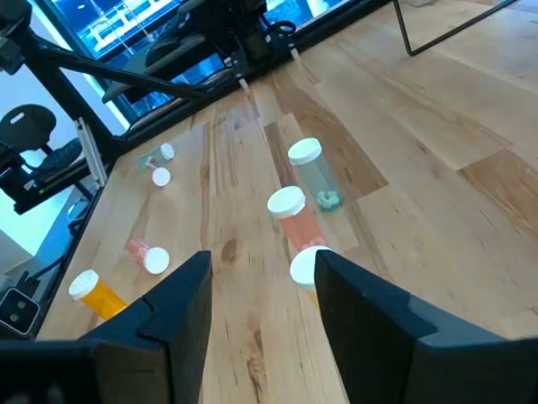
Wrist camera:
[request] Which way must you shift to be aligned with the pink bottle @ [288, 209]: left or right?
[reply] Right
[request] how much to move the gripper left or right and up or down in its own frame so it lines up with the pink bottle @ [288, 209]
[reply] Right: 1.0 inches / down: 1.3 inches
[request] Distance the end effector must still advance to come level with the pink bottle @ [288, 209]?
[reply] 5.0 inches
